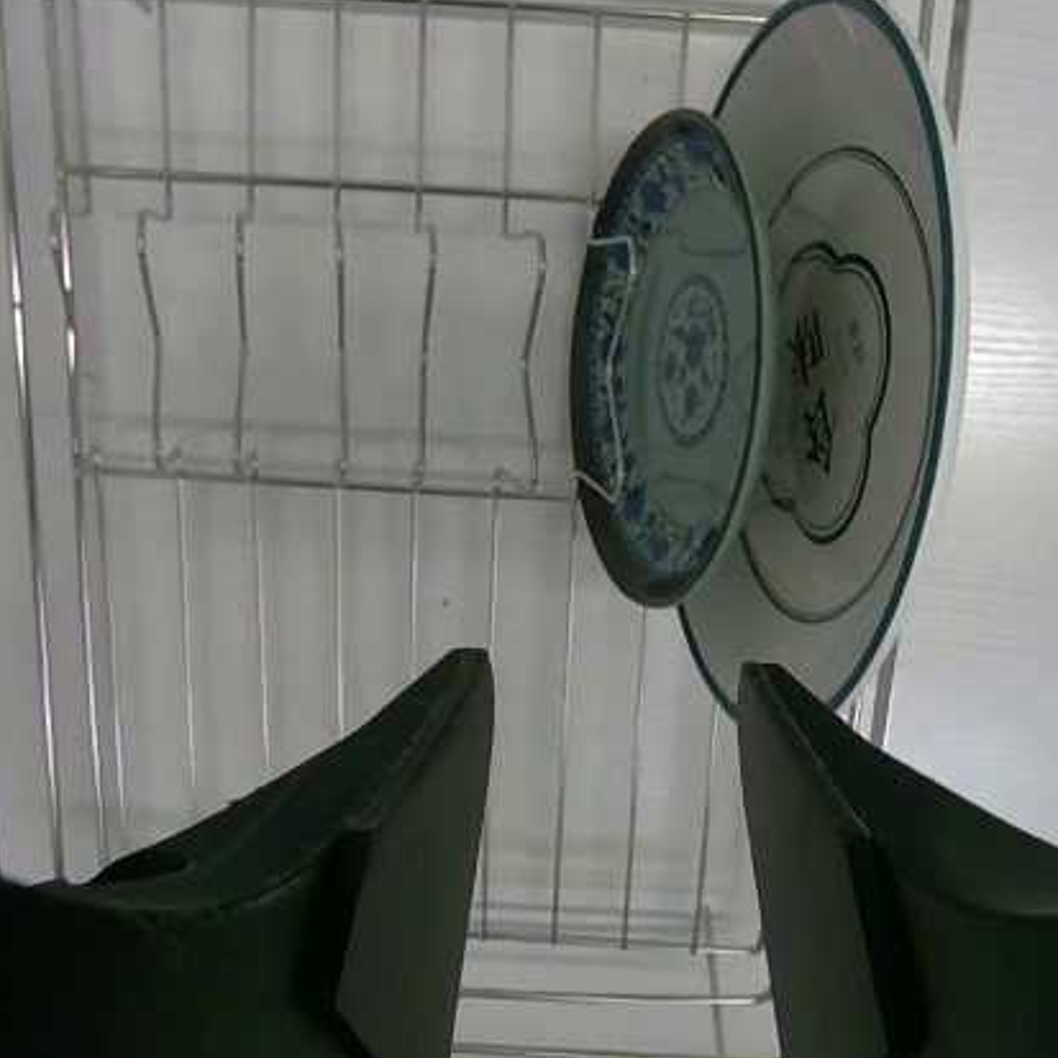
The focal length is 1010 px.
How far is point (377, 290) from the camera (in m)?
0.39
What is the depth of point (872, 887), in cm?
7.1
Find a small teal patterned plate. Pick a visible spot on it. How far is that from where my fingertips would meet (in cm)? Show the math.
Where the fingertips would meet: at (606, 679), depth: about 14.9 cm
Small teal patterned plate: at (677, 290), depth: about 31.6 cm
Ahead = object depth - fingertip depth = 31.6 - 14.9 = 16.7 cm
Right of the fingertips: about 1.9 cm
Down from the fingertips: about -9.7 cm
Distance = sqrt(ahead^2 + right^2 + down^2) = sqrt(16.7^2 + 1.9^2 + (-9.7)^2) = 19.4 cm
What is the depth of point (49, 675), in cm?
42.3
